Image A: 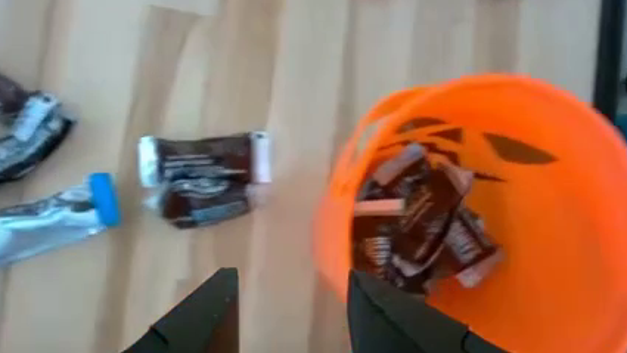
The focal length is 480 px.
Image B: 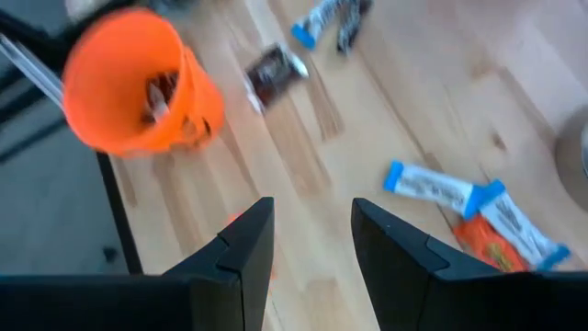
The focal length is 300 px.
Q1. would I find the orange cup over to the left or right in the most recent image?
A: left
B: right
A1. A

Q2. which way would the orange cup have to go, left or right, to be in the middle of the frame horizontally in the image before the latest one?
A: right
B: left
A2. B

